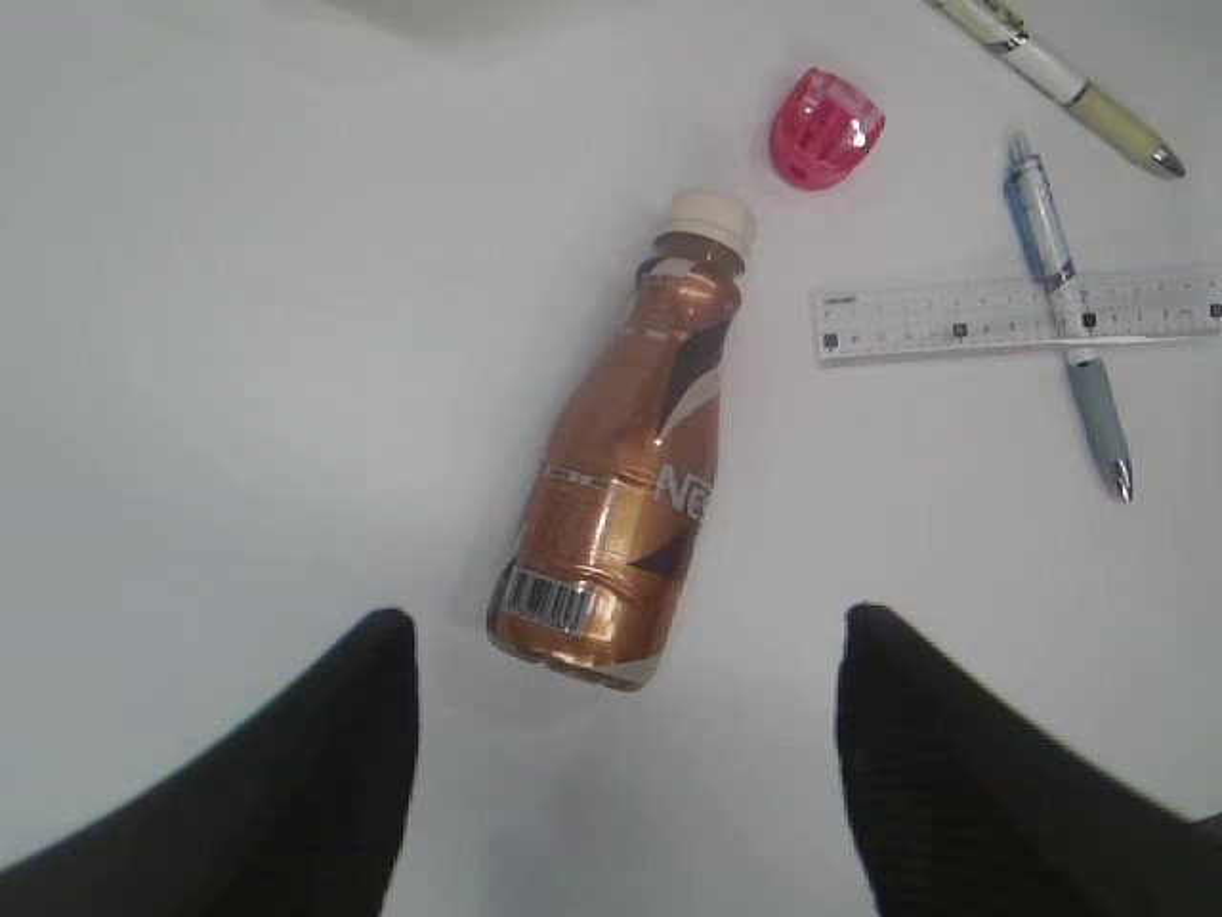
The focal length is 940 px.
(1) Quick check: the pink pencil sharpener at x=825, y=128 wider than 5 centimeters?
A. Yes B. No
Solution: B. No
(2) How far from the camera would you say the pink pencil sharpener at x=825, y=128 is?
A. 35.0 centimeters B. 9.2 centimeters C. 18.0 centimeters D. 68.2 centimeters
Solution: A. 35.0 centimeters
